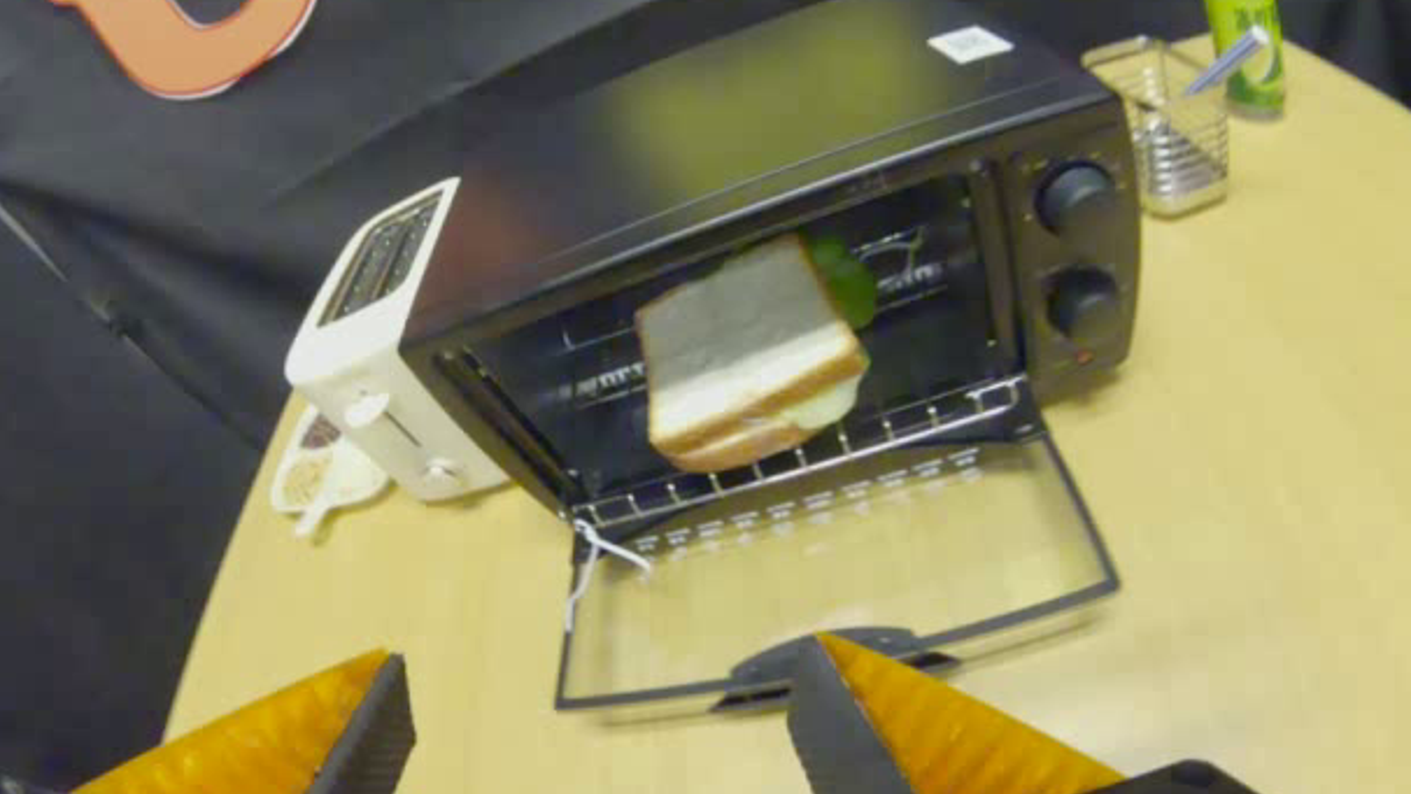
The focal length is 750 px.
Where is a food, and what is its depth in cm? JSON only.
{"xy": [746, 341], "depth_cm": 35.7}
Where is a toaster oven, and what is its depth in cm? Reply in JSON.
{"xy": [869, 126], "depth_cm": 29.2}
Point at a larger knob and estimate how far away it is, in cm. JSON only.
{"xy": [1076, 185], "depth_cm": 25.2}
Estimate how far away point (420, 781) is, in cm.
33.7
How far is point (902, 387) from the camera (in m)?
0.378
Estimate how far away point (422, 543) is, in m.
0.506
